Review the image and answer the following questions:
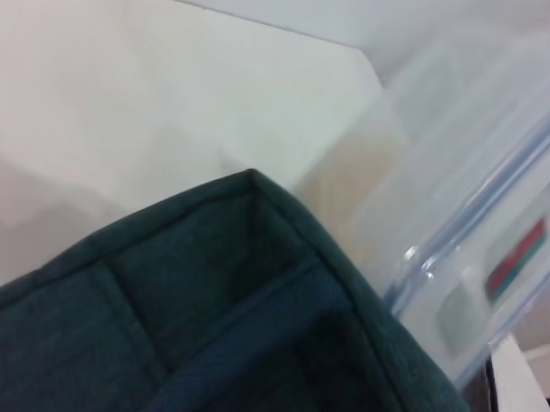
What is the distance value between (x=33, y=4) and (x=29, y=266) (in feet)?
0.64

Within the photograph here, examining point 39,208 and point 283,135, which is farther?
point 283,135

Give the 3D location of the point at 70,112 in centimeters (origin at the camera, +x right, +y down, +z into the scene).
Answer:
(-13.3, -6.1, 41.3)

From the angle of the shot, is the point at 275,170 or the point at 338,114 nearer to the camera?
the point at 275,170

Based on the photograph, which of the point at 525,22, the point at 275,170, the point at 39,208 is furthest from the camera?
the point at 525,22

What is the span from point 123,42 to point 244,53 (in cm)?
17.1

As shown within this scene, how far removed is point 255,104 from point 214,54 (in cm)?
6.1

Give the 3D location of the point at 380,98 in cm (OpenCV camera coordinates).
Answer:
(14.8, -15.2, 88.4)

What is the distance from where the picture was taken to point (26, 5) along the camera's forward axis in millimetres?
425

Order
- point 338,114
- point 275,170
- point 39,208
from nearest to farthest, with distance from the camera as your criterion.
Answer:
point 39,208 < point 275,170 < point 338,114

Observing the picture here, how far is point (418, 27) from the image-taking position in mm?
907

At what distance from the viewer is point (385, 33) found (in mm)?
878

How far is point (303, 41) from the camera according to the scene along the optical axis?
0.76m

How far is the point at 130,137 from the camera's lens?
0.45 metres

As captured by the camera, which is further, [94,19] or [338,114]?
[338,114]

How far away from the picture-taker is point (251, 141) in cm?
57.3

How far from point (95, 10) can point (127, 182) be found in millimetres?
147

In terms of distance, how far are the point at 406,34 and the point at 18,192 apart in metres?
0.69

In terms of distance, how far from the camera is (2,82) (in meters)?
0.38

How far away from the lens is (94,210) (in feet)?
1.29

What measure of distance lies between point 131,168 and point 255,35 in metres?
0.29

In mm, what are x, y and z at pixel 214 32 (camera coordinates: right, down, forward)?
(-58, -167, 604)

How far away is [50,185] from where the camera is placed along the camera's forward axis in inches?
14.75
